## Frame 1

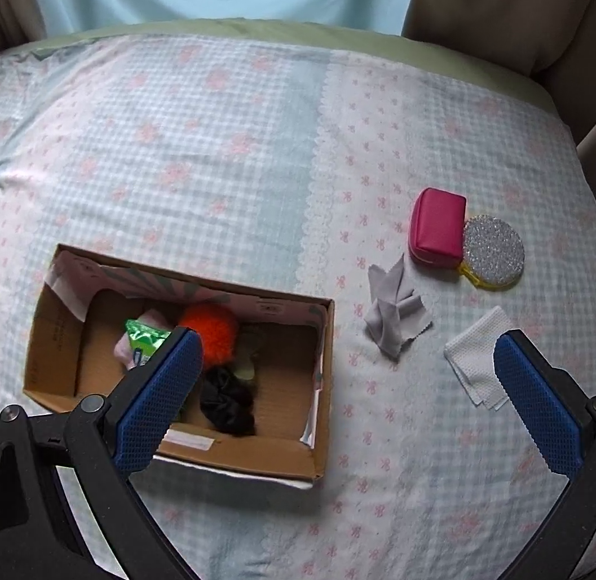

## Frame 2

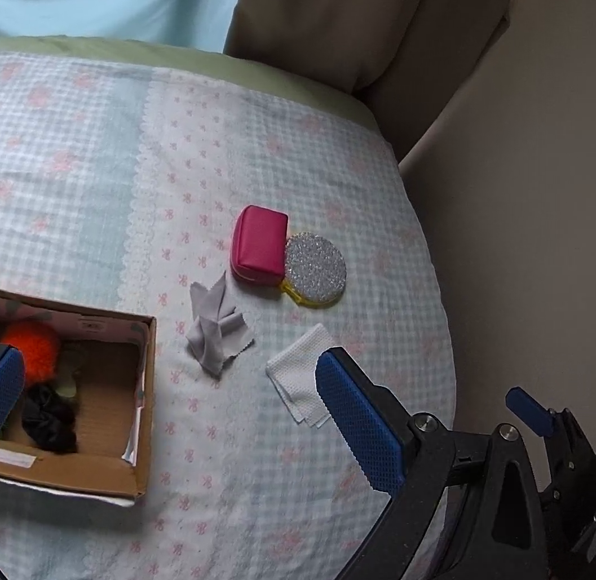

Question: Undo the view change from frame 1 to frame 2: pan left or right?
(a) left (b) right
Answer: a

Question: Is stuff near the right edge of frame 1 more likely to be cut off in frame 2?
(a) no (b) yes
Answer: a

